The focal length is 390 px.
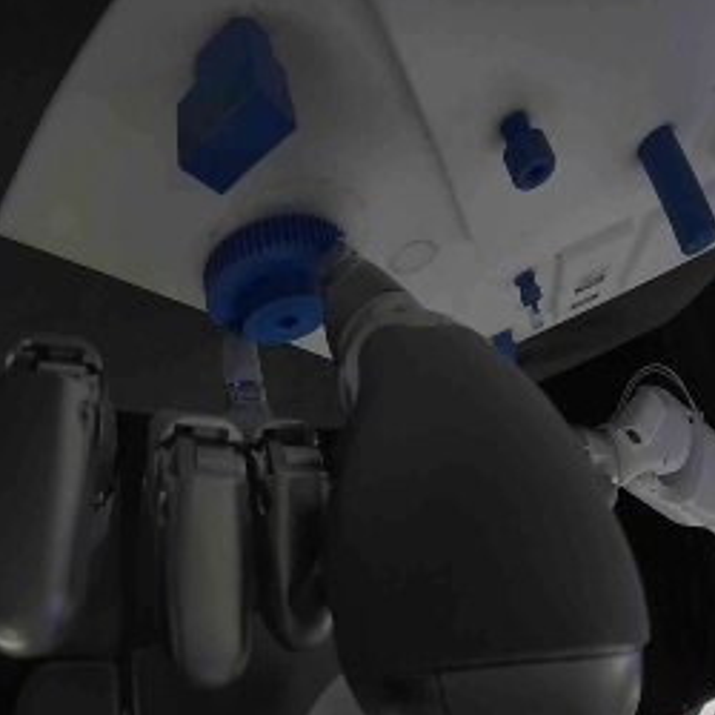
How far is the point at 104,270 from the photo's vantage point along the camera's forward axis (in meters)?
0.12

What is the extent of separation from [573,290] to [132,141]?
0.917 feet

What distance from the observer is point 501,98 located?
8.9cm

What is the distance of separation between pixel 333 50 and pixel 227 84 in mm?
32

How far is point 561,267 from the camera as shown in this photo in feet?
0.74

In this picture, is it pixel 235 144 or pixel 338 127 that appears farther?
pixel 338 127

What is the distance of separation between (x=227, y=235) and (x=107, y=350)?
9.8cm

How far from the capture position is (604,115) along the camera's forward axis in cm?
10.0

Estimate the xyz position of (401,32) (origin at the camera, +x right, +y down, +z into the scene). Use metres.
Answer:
(0.010, -0.053, 0.068)

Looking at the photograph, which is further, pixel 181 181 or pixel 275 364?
pixel 275 364

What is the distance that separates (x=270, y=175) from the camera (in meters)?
0.11

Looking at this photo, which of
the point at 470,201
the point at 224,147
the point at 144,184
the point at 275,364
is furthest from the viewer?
the point at 275,364

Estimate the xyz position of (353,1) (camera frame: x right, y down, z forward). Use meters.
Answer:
(0.000, -0.063, 0.072)

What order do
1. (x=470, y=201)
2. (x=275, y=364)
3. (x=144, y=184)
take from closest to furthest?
1. (x=144, y=184)
2. (x=470, y=201)
3. (x=275, y=364)

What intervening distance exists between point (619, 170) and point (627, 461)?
369 millimetres

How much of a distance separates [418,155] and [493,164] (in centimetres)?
2.5

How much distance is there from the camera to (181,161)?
0.07m

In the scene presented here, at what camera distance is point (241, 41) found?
6.4cm

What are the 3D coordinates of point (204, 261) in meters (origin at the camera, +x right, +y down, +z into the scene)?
(-0.057, -0.029, 0.136)

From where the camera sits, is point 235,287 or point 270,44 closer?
point 270,44

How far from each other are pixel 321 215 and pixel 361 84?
4.8cm

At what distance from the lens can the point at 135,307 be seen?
0.488 feet

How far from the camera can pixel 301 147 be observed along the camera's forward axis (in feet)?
0.34
